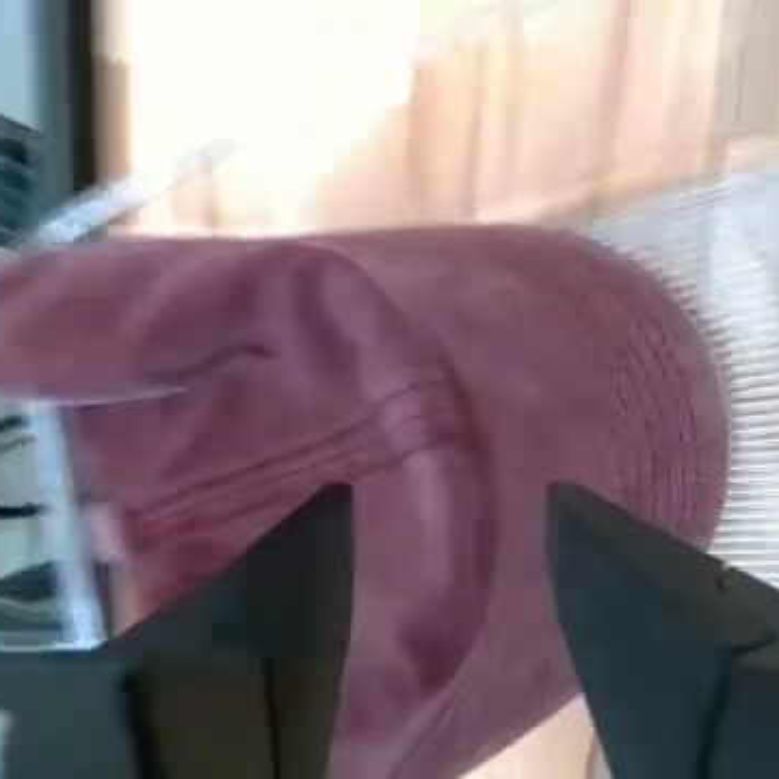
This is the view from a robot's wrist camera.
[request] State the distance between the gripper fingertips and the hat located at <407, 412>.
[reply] 18 mm
